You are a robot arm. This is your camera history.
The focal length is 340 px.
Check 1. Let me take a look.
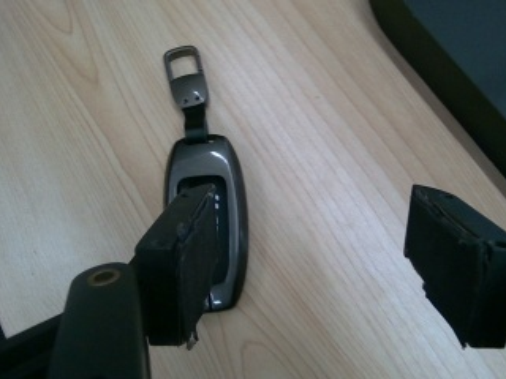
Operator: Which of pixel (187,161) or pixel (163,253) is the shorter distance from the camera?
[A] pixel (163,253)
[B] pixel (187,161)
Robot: A
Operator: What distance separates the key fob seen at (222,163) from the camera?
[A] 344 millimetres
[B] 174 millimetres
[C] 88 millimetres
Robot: B
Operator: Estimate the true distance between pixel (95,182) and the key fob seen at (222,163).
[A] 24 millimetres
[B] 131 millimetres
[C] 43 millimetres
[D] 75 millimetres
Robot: D
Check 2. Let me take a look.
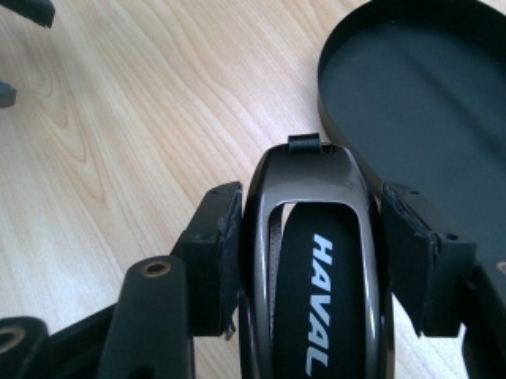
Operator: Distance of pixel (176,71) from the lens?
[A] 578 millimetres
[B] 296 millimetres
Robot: B
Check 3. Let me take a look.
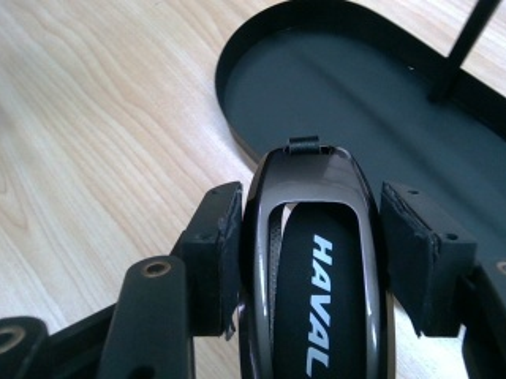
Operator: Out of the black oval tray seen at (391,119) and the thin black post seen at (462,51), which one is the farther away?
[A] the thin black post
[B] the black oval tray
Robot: B
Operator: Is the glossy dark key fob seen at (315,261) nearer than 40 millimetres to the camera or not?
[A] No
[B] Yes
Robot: A
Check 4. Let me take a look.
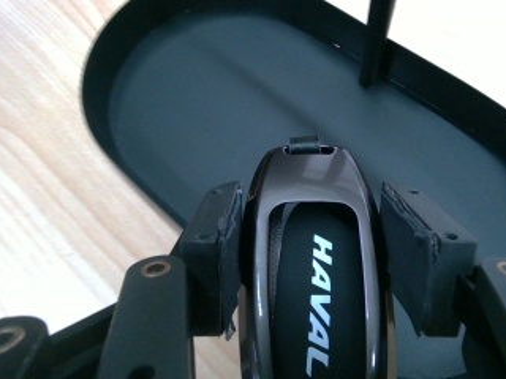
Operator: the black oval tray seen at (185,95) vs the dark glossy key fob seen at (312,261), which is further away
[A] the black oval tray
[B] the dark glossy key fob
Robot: A
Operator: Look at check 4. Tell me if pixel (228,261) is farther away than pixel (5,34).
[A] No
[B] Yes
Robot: A
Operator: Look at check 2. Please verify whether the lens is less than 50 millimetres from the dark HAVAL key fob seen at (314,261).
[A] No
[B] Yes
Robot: A
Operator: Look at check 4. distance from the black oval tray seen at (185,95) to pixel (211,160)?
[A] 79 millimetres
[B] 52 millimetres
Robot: B
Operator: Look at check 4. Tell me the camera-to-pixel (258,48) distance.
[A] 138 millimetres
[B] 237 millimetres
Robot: B
